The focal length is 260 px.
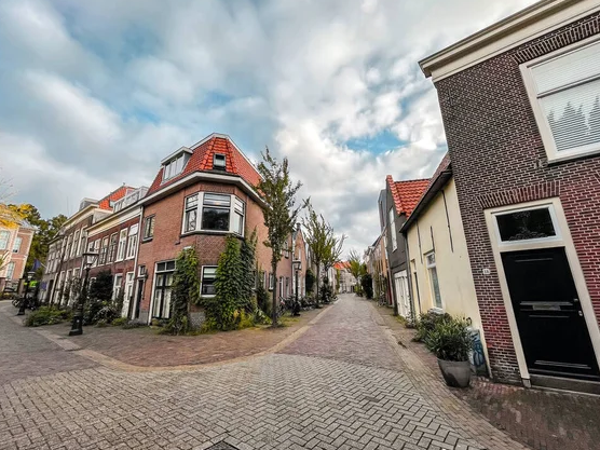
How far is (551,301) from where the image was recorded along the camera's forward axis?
15.7ft

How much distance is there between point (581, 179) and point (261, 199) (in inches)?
460

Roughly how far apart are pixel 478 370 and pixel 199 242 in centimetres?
1126

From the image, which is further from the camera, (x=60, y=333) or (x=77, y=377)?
(x=60, y=333)

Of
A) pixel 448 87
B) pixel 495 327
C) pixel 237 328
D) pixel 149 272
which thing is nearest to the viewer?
pixel 495 327

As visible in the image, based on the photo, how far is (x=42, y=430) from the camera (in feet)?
11.7

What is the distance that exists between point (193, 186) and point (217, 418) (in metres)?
11.7

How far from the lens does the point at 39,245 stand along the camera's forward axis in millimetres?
40084

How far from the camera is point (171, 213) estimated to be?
47.3 feet

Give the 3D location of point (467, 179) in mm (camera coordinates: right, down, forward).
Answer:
(3856, -1047, 5948)

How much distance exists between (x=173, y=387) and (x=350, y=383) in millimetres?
3405

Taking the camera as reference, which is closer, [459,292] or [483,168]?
[483,168]

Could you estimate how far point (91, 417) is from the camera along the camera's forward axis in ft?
12.9

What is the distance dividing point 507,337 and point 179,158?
1652 cm

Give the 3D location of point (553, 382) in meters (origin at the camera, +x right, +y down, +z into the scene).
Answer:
(4.43, 2.75, 4.60)

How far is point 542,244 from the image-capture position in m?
4.96

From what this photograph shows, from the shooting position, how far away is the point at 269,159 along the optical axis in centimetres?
1292

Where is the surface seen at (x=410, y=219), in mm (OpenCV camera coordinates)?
(4881, -249, 11491)

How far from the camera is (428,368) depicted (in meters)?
5.94

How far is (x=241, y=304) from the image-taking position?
12.4 metres

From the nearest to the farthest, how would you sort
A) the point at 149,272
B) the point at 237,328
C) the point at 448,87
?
the point at 448,87, the point at 237,328, the point at 149,272

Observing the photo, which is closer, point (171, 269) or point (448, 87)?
point (448, 87)

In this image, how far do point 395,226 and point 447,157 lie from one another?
707 centimetres
